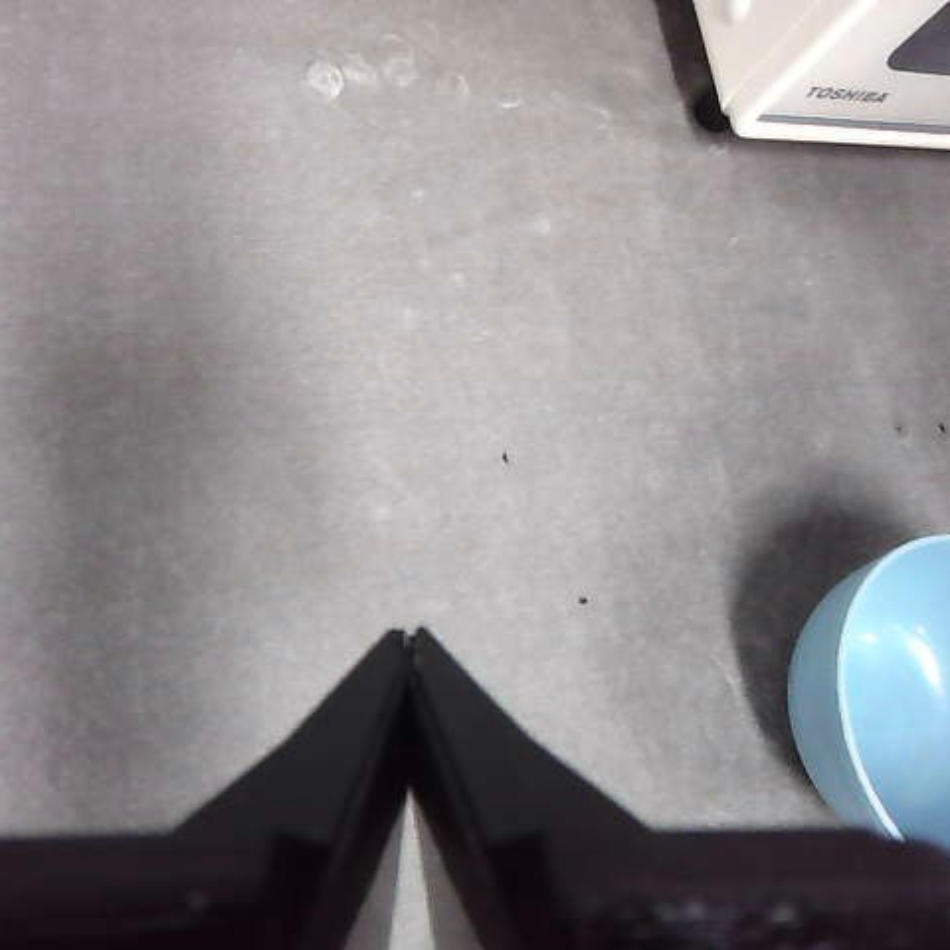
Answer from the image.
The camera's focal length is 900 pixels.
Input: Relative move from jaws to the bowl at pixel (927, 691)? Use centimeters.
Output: 20.6 centimeters to the right, then 13.4 centimeters down, then 19.1 centimeters forward
